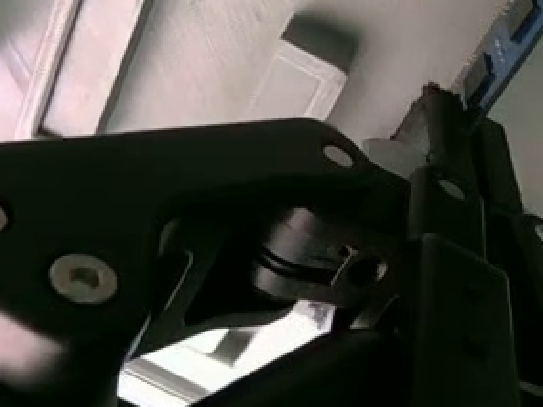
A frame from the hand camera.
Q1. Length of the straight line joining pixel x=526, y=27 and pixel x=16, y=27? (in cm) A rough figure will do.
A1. 12 centimetres

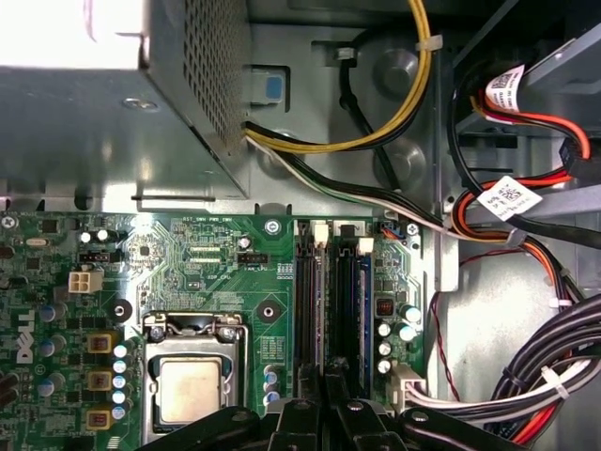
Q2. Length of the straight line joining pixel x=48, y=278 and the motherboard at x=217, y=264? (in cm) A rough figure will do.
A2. 9 centimetres

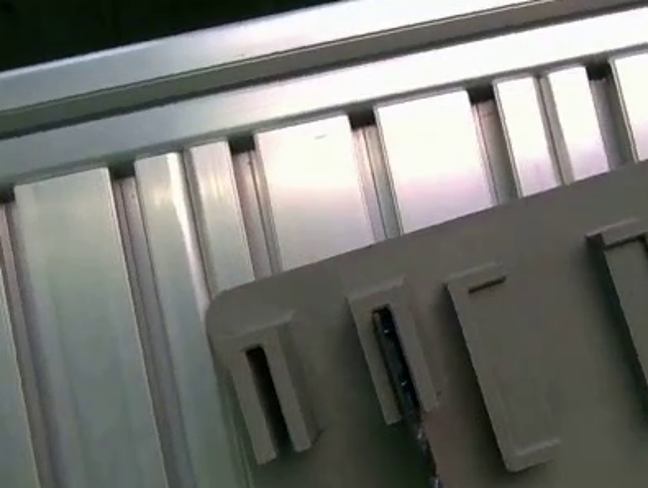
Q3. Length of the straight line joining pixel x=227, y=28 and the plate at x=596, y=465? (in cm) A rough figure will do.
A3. 18 centimetres

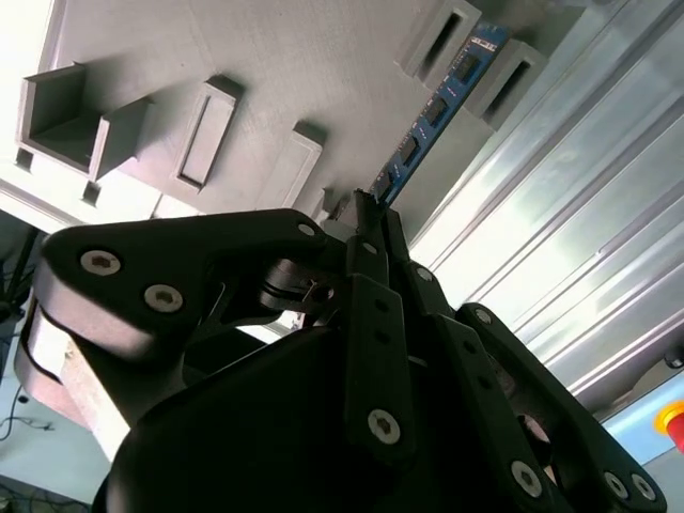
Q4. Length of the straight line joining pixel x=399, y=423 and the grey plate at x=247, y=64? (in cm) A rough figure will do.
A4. 19 centimetres

